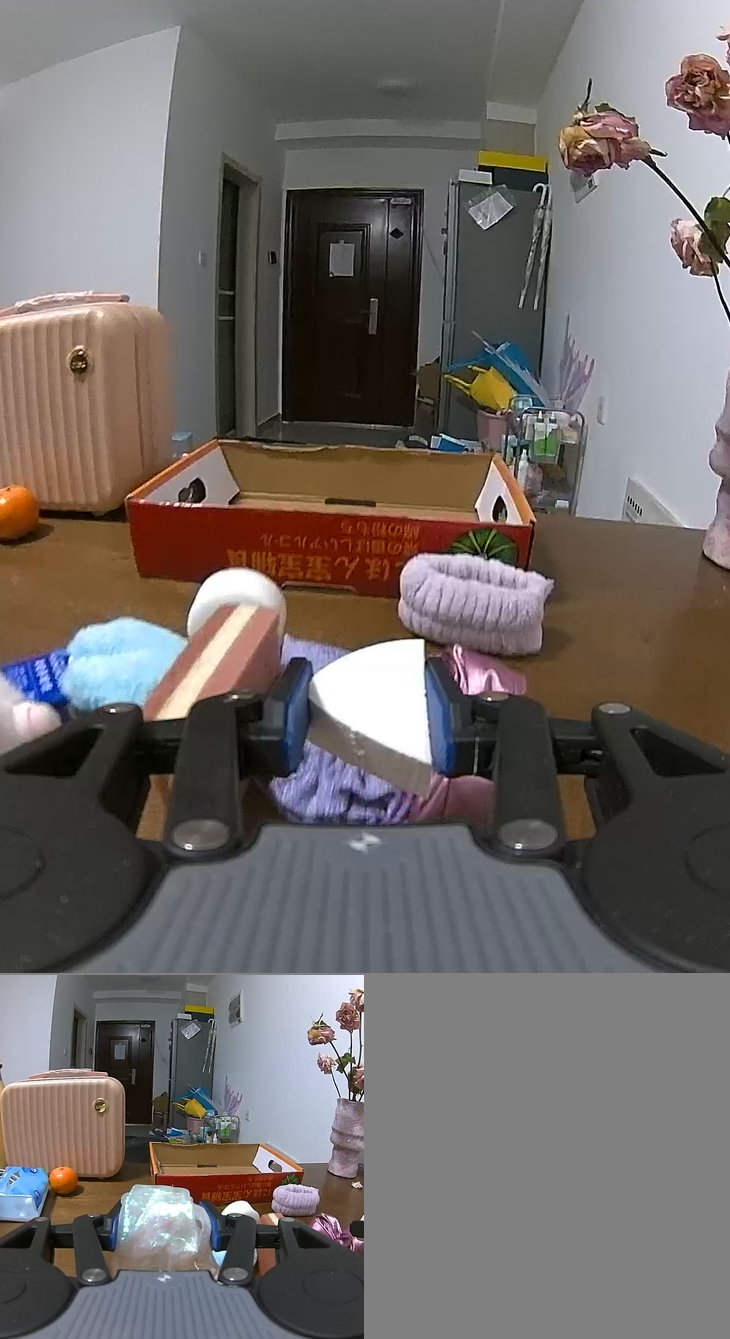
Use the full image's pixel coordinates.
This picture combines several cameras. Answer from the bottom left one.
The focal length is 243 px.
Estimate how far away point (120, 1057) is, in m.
4.565
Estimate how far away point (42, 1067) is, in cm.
241.0
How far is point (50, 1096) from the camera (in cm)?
48.3
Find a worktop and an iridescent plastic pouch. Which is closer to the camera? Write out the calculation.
Worktop: at (102, 1198), depth ≈ 48.0 cm
Iridescent plastic pouch: at (159, 1220), depth ≈ 10.8 cm
Depths: 10.8 < 48.0
Answer: iridescent plastic pouch
